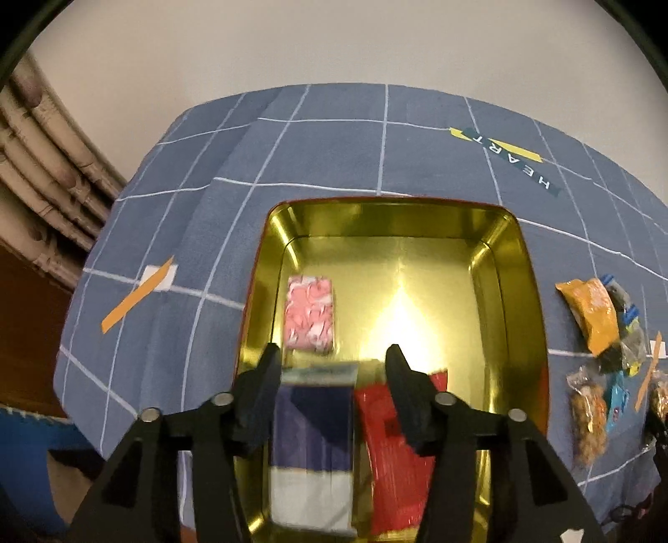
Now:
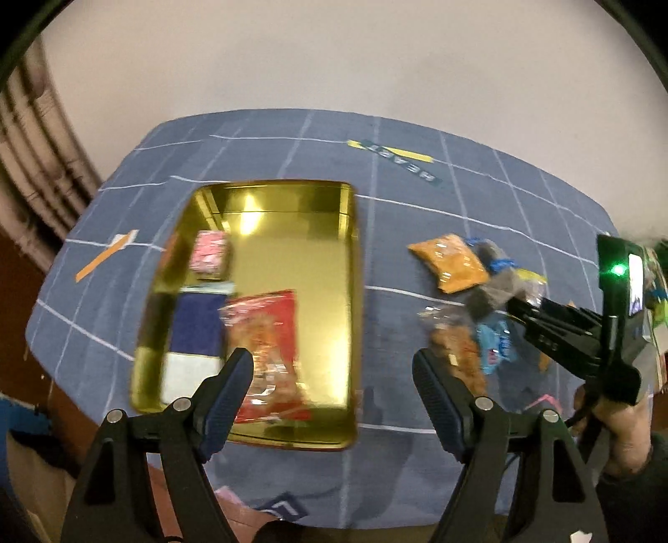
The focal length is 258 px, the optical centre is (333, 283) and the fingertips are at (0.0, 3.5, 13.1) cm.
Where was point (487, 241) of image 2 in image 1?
[614, 283]
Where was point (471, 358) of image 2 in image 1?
[601, 420]
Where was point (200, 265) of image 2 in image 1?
[302, 338]
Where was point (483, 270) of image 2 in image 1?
[616, 321]
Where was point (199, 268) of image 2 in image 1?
[301, 344]
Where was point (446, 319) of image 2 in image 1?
[587, 381]
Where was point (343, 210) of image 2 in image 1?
[487, 240]
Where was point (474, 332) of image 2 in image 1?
[606, 391]
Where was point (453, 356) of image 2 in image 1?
[590, 422]
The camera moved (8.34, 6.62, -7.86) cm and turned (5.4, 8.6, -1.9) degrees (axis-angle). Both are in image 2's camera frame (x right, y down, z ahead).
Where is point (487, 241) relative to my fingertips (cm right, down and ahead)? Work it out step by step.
Match in image 1: (614, 283)
Lens distortion: too large to triangulate
Depth: about 26.3 cm
Right of the camera: about 18.2 cm
Down from the camera: about -5.1 cm
Offset = (right, down, depth) - fingertips = (18.2, -5.1, 26.3) - (0.0, 3.5, 13.1) = (18.2, -8.6, 13.2) cm
If I closed now, would that point be between the fingertips? no
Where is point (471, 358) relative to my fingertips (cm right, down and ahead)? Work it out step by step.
Match in image 1: (601, 420)
Lens distortion: too large to triangulate
Depth: about 19.5 cm
Right of the camera: about 12.0 cm
Down from the camera: about 6.5 cm
Offset = (right, down, depth) - fingertips = (12.0, 6.5, 19.5) - (0.0, 3.5, 13.1) = (12.0, 3.0, 6.4) cm
If I closed now, would that point be between the fingertips? no
